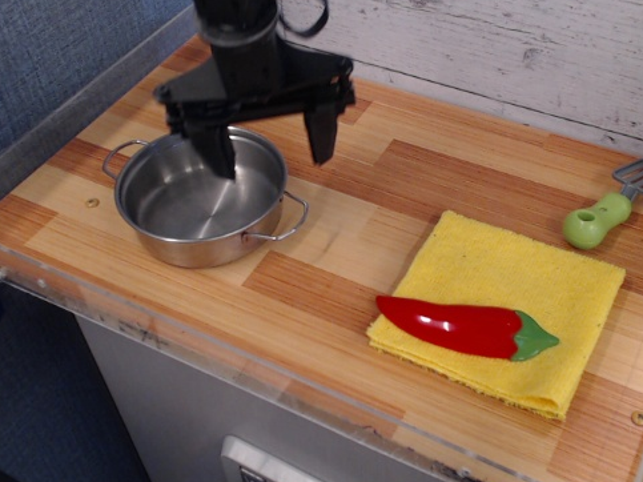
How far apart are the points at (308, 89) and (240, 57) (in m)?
0.054
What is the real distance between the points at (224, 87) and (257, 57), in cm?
2.6
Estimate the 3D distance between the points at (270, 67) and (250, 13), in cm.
3.9
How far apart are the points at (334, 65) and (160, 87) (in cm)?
9.0
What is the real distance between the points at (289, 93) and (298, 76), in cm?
2.0
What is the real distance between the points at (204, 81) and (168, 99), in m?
0.020
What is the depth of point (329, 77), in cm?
41.3
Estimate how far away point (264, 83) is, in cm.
40.2
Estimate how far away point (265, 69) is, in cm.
39.5
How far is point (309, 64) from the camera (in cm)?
41.6
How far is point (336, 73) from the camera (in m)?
0.412
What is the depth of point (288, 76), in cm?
41.2
